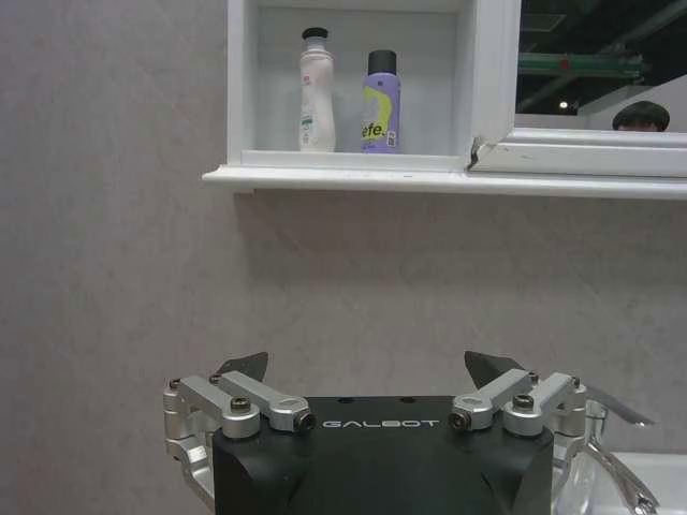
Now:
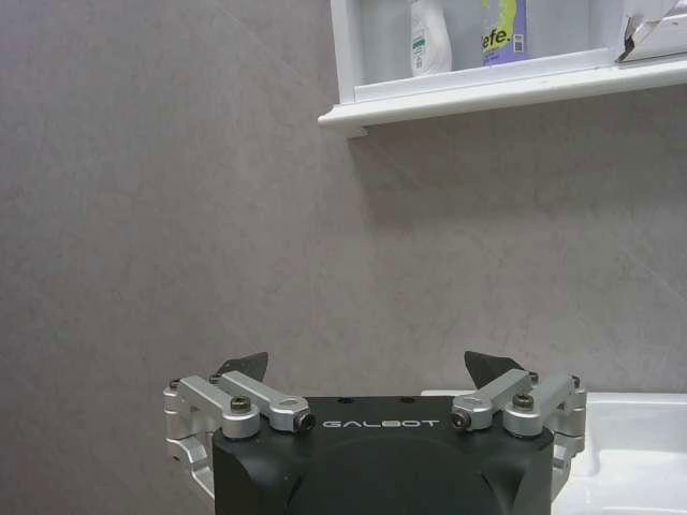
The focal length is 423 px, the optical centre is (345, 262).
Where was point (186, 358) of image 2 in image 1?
[22, 408]
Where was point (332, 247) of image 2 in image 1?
[207, 297]
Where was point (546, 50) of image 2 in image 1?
[417, 145]
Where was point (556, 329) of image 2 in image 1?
[411, 390]
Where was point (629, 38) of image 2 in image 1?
[474, 153]
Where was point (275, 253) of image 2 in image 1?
[145, 298]
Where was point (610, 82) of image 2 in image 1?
[460, 184]
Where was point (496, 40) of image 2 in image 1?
[373, 132]
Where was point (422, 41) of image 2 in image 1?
[310, 120]
